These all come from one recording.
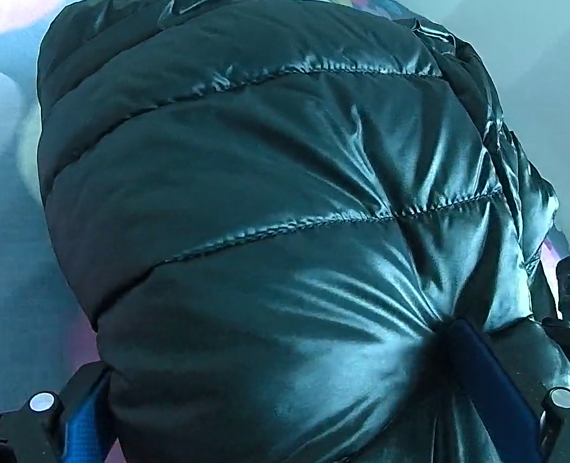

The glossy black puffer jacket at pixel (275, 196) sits 8.8 centimetres from the camera.
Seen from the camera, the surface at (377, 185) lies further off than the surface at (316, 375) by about 2.1 centimetres.
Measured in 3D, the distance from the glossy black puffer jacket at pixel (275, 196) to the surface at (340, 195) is 1.8 centimetres.
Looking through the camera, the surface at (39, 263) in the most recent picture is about 14.9 centimetres away.
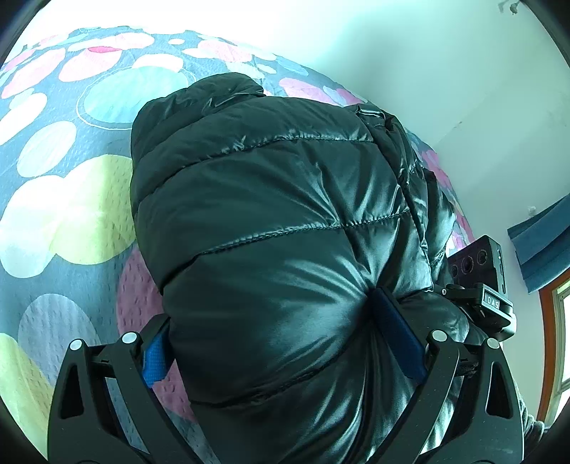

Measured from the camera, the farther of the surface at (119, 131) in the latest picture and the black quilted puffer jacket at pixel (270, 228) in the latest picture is the surface at (119, 131) in the latest picture.
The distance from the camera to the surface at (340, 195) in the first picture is 9.4 centimetres.
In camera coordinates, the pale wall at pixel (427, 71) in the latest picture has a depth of 50.0 centimetres.
